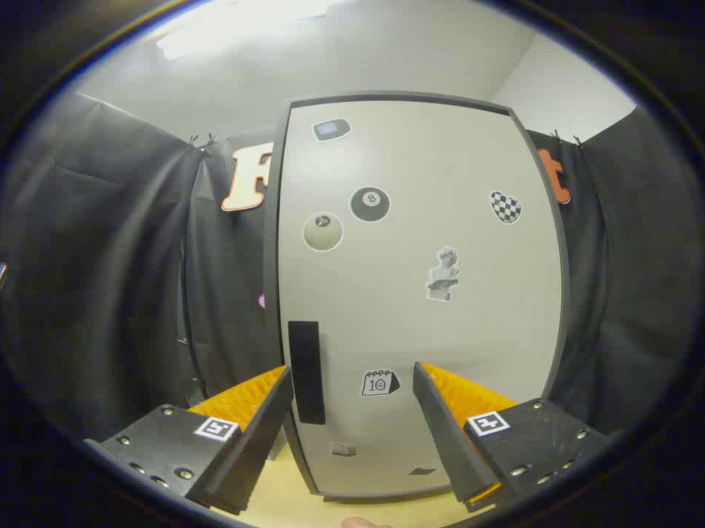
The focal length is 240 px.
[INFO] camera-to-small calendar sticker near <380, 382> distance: 8.5 inches.
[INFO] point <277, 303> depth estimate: 9.1 inches.
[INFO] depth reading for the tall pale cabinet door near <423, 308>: 8.8 inches.
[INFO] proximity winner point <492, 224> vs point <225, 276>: Point <492, 224>.
